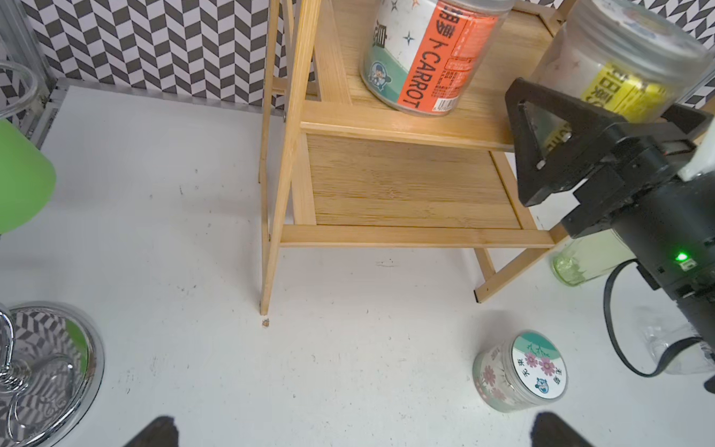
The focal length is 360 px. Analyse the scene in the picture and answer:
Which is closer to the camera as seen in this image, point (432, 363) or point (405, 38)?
point (405, 38)

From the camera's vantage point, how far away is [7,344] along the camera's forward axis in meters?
0.319

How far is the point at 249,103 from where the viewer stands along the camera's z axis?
2.114ft

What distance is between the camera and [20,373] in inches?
13.51

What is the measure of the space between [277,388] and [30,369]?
0.833 feet

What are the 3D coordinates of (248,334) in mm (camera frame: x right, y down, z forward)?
(-137, 131, 444)

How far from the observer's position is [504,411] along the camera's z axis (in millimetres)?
485

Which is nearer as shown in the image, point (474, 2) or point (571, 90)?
point (474, 2)

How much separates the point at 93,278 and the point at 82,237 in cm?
5.9

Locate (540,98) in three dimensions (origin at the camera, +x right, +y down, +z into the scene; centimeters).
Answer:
(11.7, -7.5, 23.8)

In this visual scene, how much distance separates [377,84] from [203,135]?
0.423 m

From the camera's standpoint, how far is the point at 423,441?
0.447 metres

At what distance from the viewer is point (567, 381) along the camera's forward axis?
1.484 feet

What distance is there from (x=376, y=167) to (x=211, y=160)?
0.952ft

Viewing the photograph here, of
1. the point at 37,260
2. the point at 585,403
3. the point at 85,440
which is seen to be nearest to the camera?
the point at 85,440

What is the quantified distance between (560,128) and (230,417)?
41.0 cm

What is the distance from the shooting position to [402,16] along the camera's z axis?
21.7cm

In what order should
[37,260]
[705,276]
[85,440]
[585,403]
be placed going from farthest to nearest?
[585,403], [37,260], [85,440], [705,276]

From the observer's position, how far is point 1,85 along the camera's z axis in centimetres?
48.6

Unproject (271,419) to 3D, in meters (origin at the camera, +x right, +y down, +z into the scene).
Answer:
(-0.099, 0.209, 0.407)

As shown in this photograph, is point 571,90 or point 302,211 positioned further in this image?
point 302,211

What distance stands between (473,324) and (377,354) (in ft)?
0.541

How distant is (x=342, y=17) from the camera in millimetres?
297
